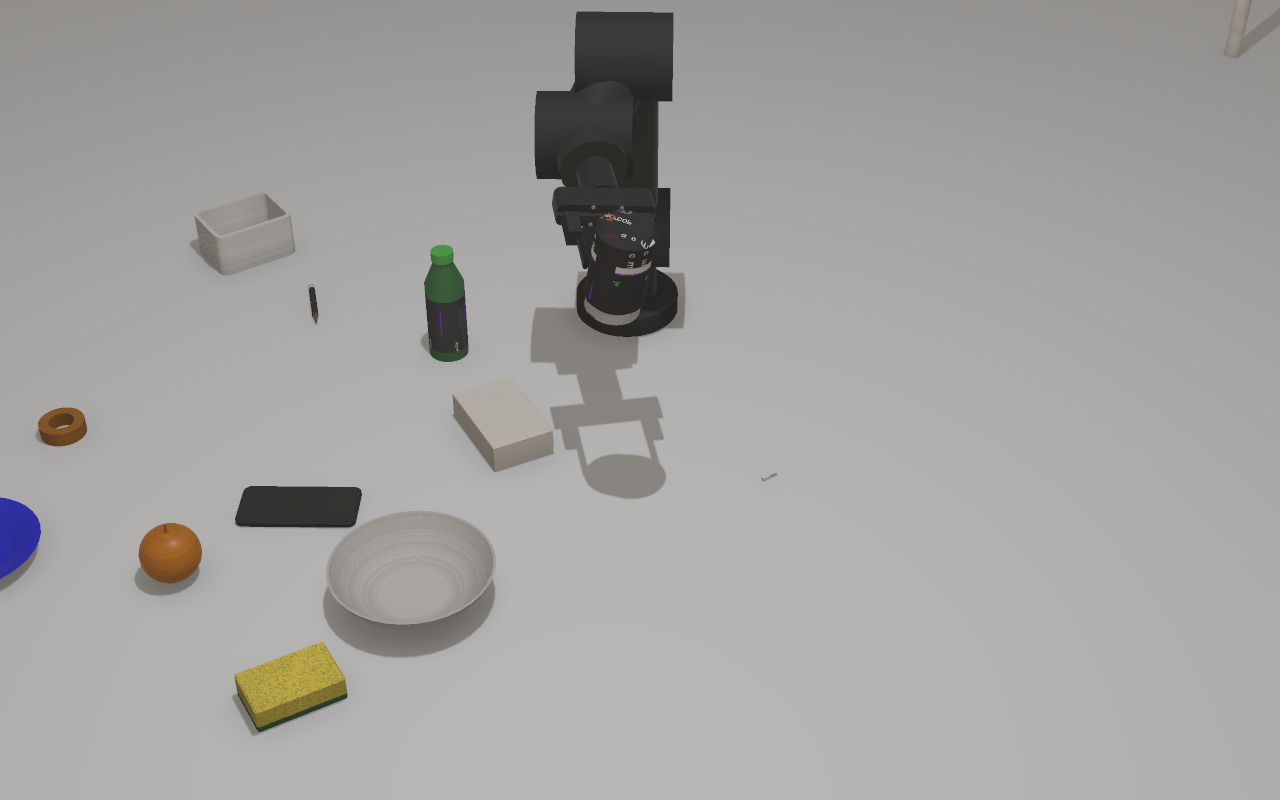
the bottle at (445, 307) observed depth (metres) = 2.34
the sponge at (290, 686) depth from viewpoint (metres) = 1.86
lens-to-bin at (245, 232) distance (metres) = 2.54
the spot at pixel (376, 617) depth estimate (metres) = 1.97
